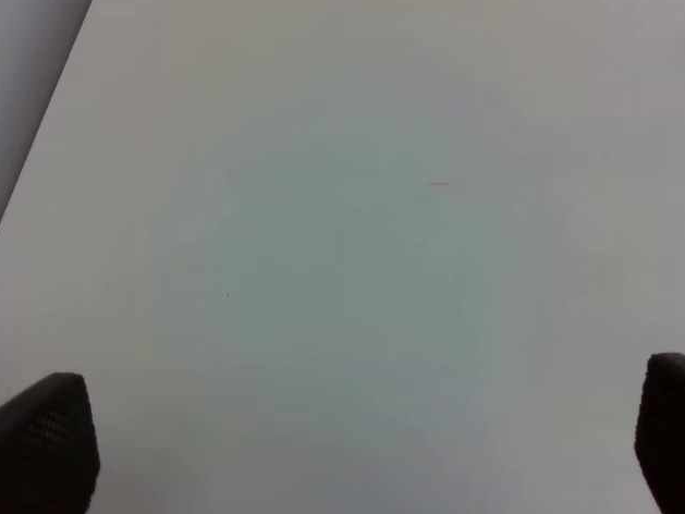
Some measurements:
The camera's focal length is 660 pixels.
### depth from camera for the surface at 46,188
0.462 metres

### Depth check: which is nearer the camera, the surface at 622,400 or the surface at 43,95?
The surface at 622,400

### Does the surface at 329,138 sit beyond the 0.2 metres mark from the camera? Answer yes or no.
Yes

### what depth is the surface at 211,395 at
0.379 metres

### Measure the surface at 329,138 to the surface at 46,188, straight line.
0.199 metres

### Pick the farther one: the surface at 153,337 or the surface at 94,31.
The surface at 94,31

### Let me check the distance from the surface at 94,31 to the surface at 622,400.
0.476 metres

